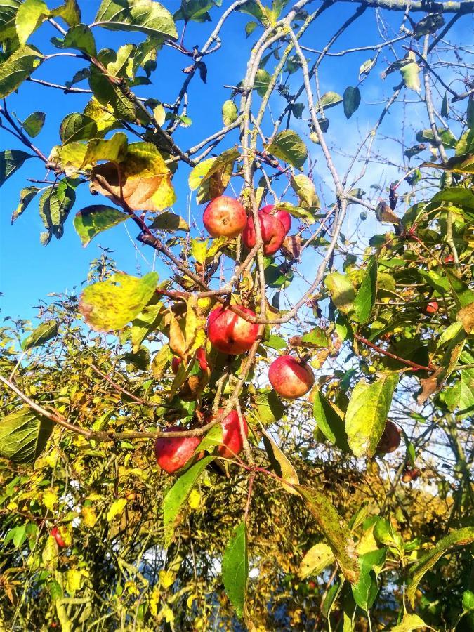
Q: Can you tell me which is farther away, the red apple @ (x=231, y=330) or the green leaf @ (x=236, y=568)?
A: It's the red apple.
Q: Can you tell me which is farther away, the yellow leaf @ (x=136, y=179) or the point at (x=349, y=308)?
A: It's the point at (x=349, y=308).
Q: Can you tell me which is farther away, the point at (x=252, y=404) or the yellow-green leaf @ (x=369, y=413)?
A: It's the point at (x=252, y=404).
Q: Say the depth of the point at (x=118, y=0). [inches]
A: Estimated at 17.7 in.
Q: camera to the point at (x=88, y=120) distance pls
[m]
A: About 0.443 m.
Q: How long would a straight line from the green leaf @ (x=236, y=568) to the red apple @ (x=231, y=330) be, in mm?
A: Estimated: 235 mm.
